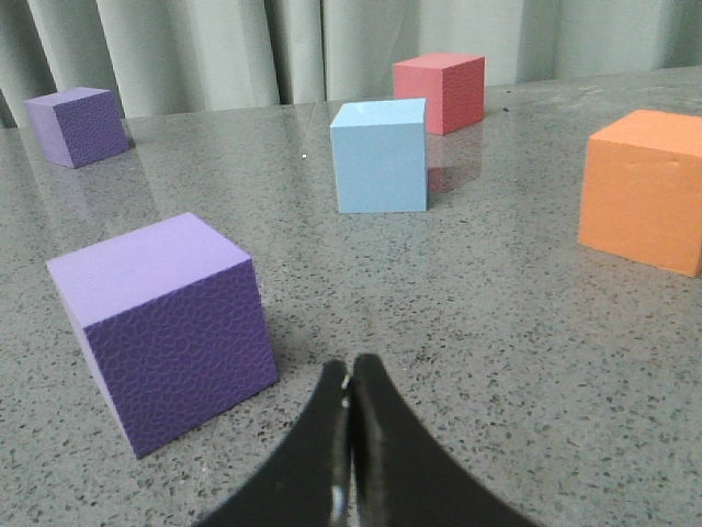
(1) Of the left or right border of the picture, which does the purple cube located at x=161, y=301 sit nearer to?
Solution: left
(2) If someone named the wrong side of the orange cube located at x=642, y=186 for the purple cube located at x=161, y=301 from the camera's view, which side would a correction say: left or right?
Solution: left
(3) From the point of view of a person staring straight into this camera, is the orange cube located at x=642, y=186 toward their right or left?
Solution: left
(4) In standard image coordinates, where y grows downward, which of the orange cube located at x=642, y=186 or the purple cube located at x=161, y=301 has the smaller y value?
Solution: the orange cube
